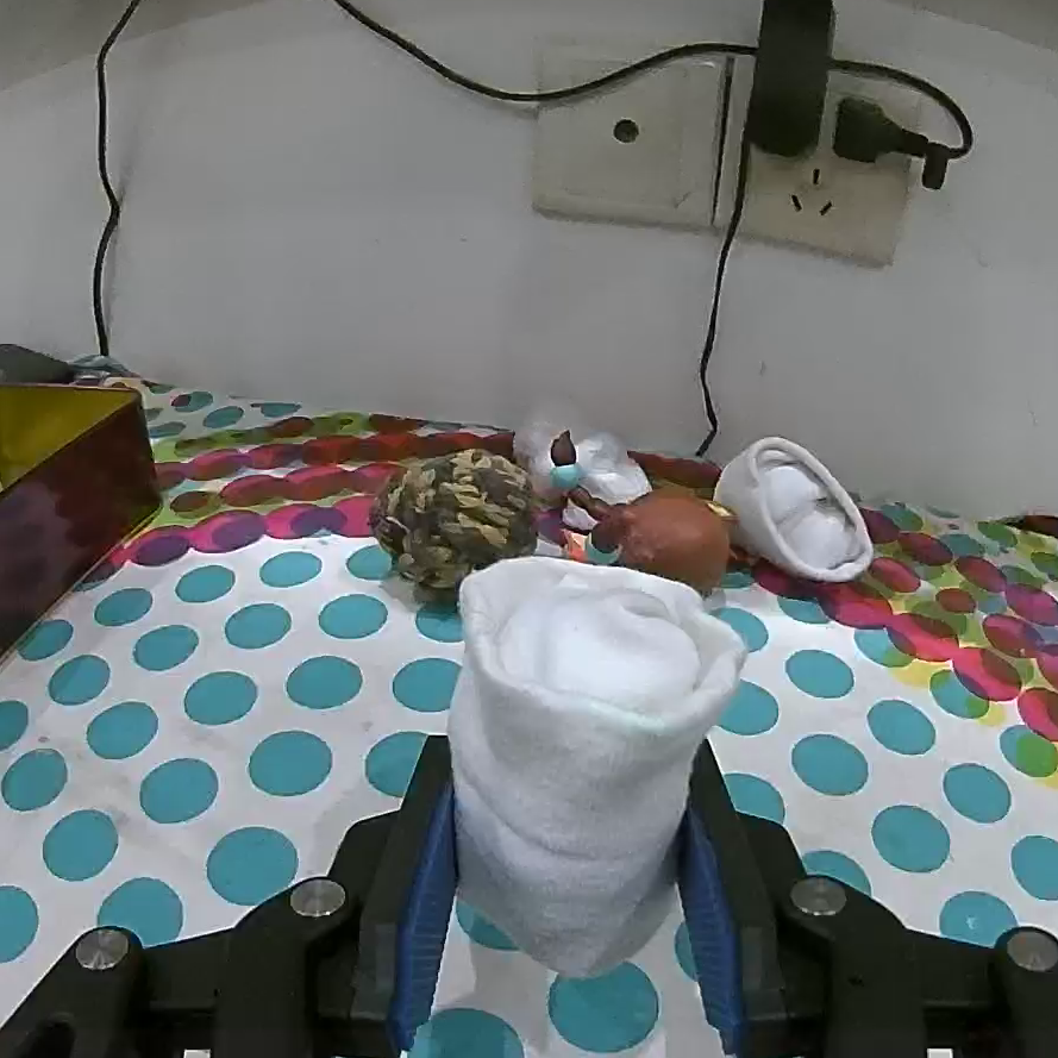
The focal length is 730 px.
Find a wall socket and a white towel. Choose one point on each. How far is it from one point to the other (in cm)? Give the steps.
Wall socket: at (817, 200), depth ≈ 27.8 cm
White towel: at (592, 689), depth ≈ 9.0 cm
Gap in the image plane ≈ 20.7 cm
Depth gap = 27.8 − 9.0 = 18.8 cm
Straight-line distance = √(gap in the image plane² + depth gap²) = √(20.7² + 18.8²) = 28.0 cm
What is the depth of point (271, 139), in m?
0.32
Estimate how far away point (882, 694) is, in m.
0.23
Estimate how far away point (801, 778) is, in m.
0.20
